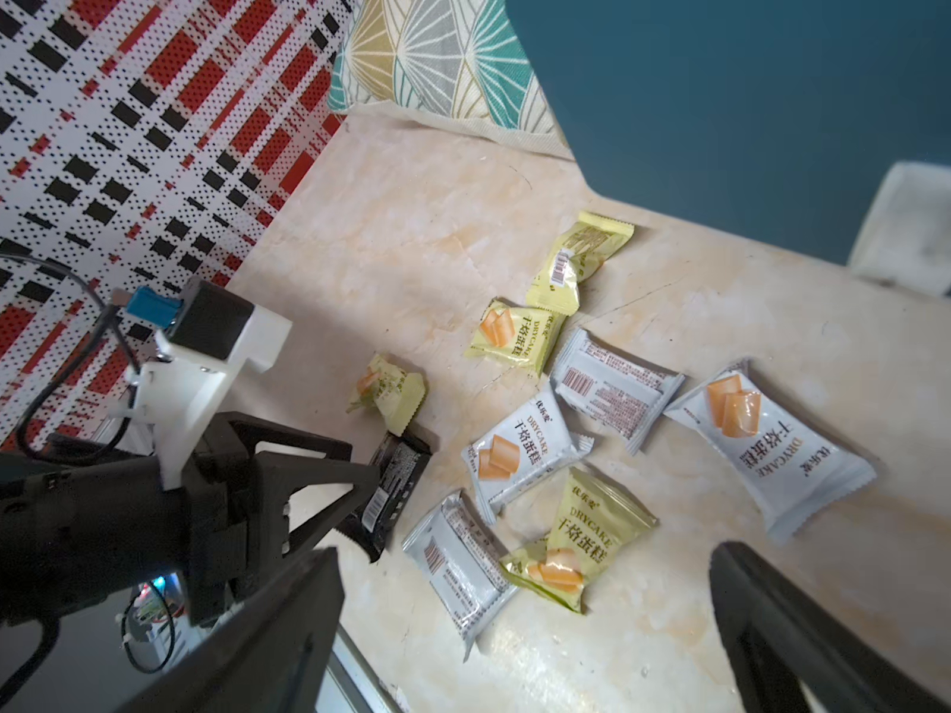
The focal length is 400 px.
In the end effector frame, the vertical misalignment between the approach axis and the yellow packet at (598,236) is 2.7 cm up.
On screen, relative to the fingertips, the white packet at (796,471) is higher.
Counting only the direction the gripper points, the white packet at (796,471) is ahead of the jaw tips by 9.1 cm.
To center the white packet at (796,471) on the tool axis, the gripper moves 13.6 cm to the right and 5.1 cm down.
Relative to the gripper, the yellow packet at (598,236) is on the right.
